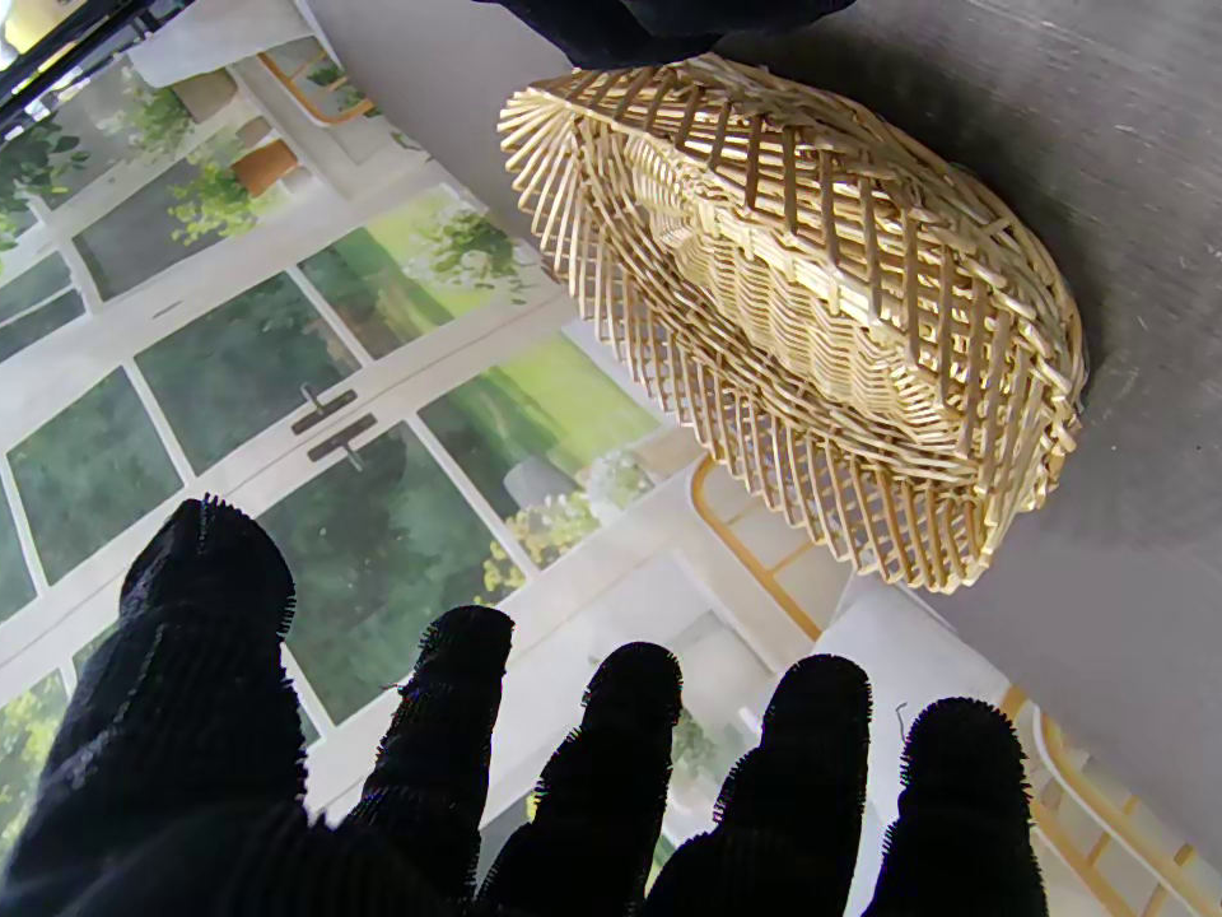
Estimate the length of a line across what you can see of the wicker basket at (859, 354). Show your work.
Actual size ≈ 23.6 cm
Edges: (578, 71), (1042, 499)
Size in pixels = √((1042 - 578)² + (499 - 71)²) = 631 px
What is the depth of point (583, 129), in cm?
35.0
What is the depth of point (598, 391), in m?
0.653
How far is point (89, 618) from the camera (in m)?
0.654
